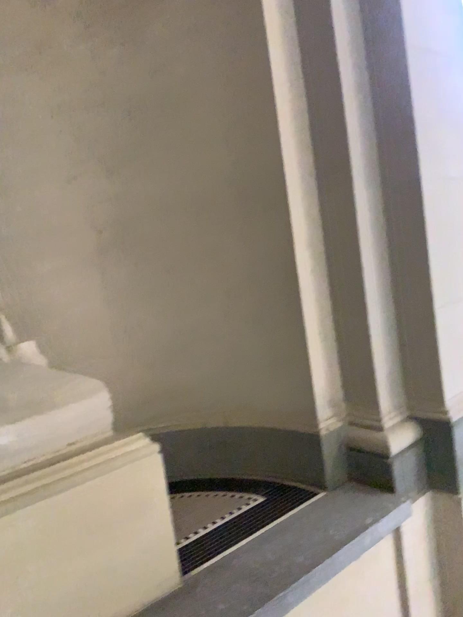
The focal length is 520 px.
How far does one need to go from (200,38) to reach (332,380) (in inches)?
61.5

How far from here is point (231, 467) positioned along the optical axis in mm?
2367

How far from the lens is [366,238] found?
6.82 feet

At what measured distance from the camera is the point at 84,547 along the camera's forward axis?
1.43 meters

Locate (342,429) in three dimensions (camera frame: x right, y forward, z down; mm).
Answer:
(466, 2186, 519)

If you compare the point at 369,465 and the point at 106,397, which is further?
the point at 369,465

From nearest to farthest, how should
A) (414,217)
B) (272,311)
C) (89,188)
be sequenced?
1. (414,217)
2. (272,311)
3. (89,188)

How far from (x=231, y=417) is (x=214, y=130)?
1.28m

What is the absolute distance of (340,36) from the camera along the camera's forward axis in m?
2.00

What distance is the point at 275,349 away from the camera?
2.22 meters

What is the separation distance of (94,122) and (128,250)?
1.93ft

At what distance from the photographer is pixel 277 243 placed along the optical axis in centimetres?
213

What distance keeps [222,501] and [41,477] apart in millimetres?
957

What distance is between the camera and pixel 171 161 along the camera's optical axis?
2.31 m

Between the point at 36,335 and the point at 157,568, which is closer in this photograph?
the point at 157,568

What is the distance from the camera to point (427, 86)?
6.86 ft

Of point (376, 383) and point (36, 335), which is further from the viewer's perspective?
point (36, 335)

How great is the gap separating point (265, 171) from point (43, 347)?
1251 millimetres

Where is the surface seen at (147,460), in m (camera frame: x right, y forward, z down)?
(-0.26, 1.56, 0.46)

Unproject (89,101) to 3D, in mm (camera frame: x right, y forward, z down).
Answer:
(-641, 2311, -921)

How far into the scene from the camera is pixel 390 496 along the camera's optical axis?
204cm

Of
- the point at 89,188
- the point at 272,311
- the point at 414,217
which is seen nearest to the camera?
the point at 414,217

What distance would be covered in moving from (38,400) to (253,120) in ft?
4.45
